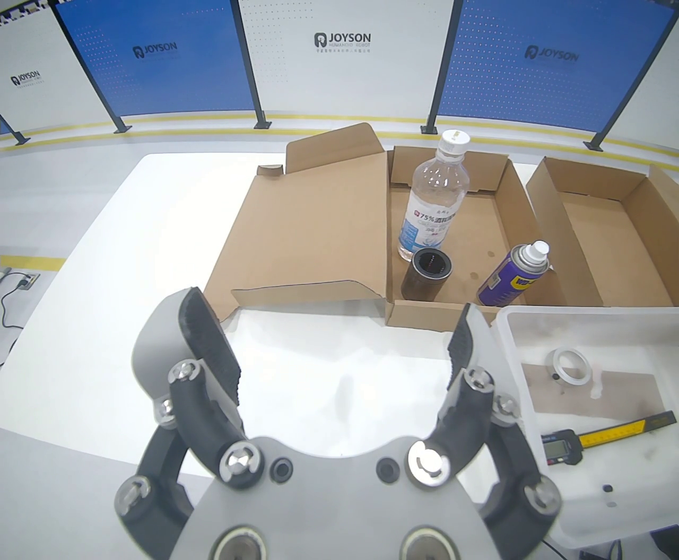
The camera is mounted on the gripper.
Between the spot at <112, 141> and the spot at <408, 212>, what's closest to the camera? Reply in plain English. The spot at <408, 212> sits closer.
Between the spot at <594, 473> and the spot at <185, 388>, what's closest to the camera? Reply in plain English. The spot at <185, 388> sits closer.
Between the spot at <423, 47> and the spot at <337, 348>, what's closest to the camera? Reply in plain English. The spot at <337, 348> sits closer.
Say the depth of the spot at <176, 196>. Report lengths in mm. Reply in plain English. 508 millimeters, roughly.
From the spot at <176, 196>, how far is the spot at <408, 212>, in mm? Reply in plain English. Straight line: 463 millimeters.
For the log: distance between the spot at <185, 388> and the spot at <337, 348>, in mm? Reply in plain English. It's about 267 millimeters.
Compute the norm of the vector from the spot at <594, 473> to the spot at <423, 47>. Report lengths in mm. Reply in plain English. My estimate is 2438 millimeters.
